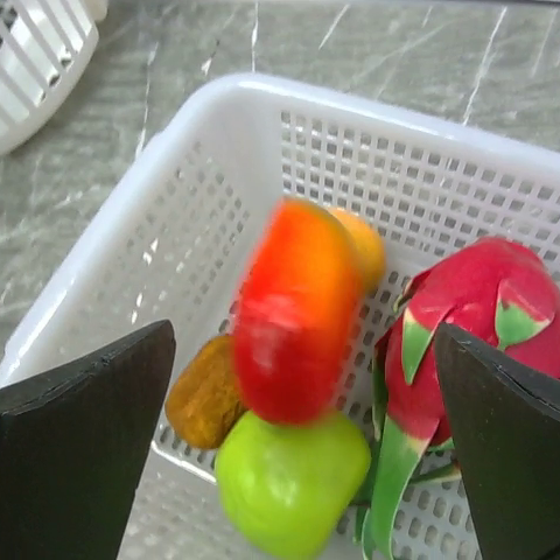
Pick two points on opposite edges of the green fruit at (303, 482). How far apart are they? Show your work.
Physical size ≈ 6.5 cm
Edge pixels: (227, 438), (345, 507)
Size in pixels = √((345 - 227)² + (507 - 438)²) = 137 px
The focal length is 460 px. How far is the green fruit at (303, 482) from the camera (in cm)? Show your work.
Depth = focal length · physical size / size in pixels = 460 · 6.5 / 137 = 21.8 cm
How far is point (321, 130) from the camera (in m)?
0.28
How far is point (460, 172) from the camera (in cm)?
25.7
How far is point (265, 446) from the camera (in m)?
0.21
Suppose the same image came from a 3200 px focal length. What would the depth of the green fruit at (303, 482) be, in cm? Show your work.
Depth = focal length · physical size / size in pixels = 3200 · 6.5 / 137 = 151.8 cm
